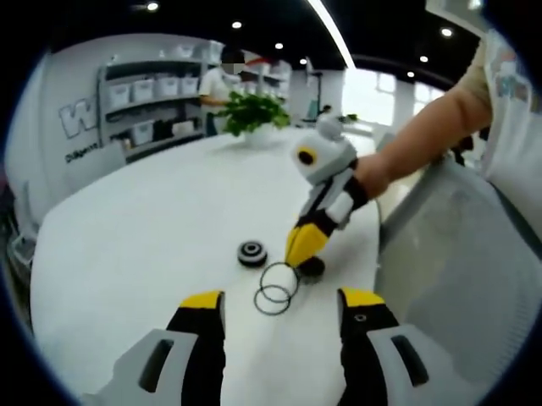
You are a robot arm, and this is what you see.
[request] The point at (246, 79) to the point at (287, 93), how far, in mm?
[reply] 1447 mm
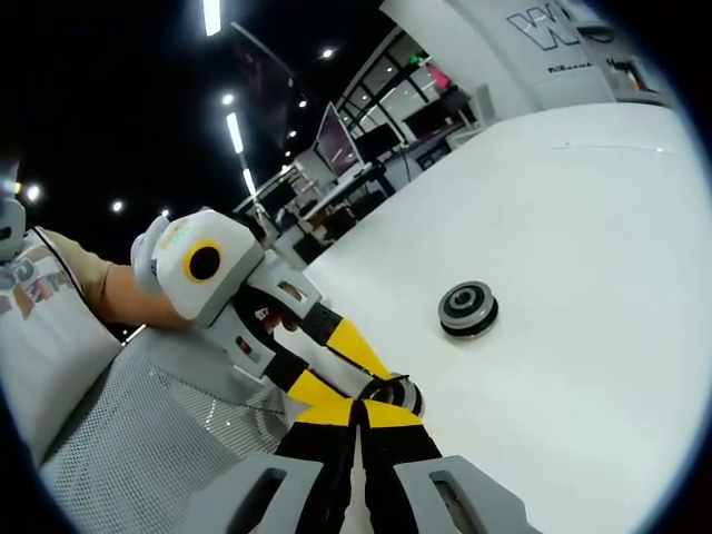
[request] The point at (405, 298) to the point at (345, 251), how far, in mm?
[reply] 279 mm
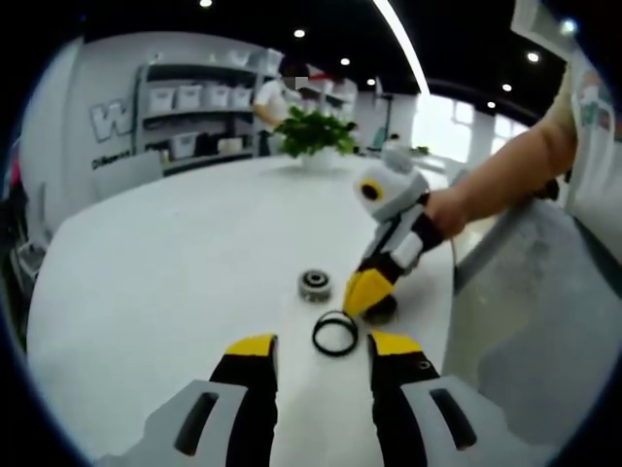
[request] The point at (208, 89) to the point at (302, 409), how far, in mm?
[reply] 2356 mm
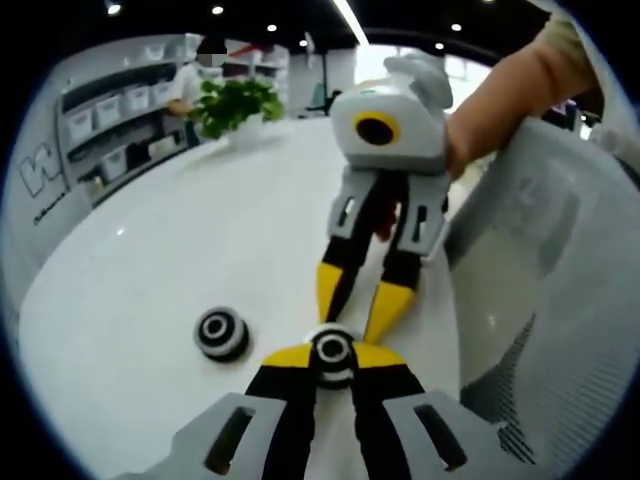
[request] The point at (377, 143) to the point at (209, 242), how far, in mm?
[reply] 229 mm
